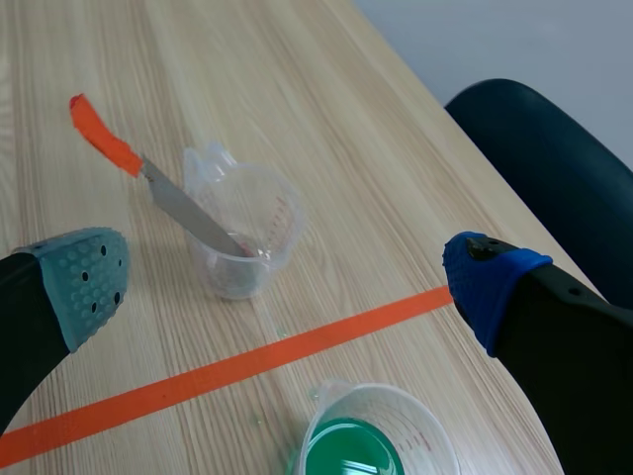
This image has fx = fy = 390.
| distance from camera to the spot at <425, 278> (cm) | 41.0 |
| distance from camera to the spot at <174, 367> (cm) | 29.8 |
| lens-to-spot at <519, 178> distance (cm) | 55.7 |
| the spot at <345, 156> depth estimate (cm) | 48.8 |
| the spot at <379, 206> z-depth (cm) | 45.4 |
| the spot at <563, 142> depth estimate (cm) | 53.2 |
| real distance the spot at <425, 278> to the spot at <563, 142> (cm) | 31.1 |
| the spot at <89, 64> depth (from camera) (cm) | 46.7 |
